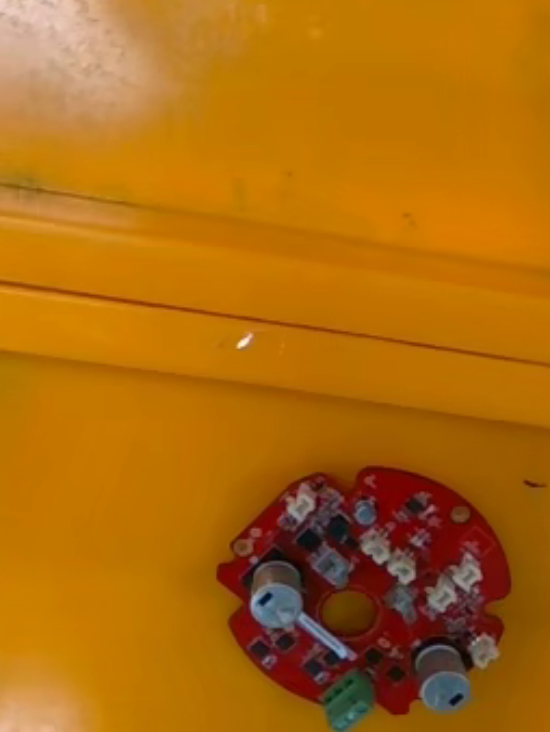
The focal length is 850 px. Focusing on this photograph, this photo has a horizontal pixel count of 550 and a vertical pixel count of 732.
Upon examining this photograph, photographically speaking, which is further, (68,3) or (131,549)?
(131,549)

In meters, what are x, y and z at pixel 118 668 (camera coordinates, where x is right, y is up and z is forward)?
(-0.054, -0.103, 0.284)

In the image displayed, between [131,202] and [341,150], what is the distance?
65 millimetres

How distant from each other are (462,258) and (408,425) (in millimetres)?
55

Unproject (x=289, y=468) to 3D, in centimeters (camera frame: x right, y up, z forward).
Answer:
(0.4, -3.3, 27.4)

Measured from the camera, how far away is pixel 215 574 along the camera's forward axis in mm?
280

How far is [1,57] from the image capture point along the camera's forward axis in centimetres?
24.3

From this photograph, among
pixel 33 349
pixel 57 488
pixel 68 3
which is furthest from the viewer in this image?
pixel 57 488

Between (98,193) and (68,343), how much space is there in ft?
0.236

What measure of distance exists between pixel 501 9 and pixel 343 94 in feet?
0.170

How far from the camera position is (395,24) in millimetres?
252

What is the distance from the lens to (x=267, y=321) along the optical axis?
201mm

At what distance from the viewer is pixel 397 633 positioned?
0.926 ft

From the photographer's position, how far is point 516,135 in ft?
0.858

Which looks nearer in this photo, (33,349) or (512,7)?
(33,349)

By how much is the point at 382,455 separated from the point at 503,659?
0.089 meters

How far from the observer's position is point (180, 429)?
10.56 inches

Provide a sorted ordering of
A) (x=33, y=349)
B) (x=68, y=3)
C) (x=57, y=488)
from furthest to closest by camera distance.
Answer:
(x=57, y=488)
(x=68, y=3)
(x=33, y=349)

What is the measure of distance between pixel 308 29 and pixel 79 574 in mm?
184

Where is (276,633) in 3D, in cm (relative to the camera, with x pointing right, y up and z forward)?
(0.0, -9.0, 28.2)

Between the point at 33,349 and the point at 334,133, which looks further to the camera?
the point at 334,133

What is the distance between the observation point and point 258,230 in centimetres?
25.9

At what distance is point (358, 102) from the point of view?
25.5cm
